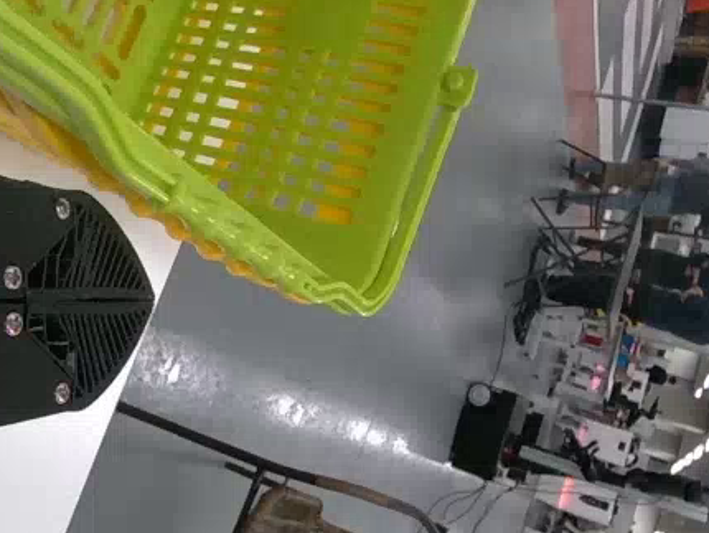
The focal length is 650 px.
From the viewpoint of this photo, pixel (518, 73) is 382 centimetres away.
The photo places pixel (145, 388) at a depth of 154 centimetres.
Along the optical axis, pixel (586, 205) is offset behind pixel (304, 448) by 303 centimetres.
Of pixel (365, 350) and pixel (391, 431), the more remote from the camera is pixel (391, 431).
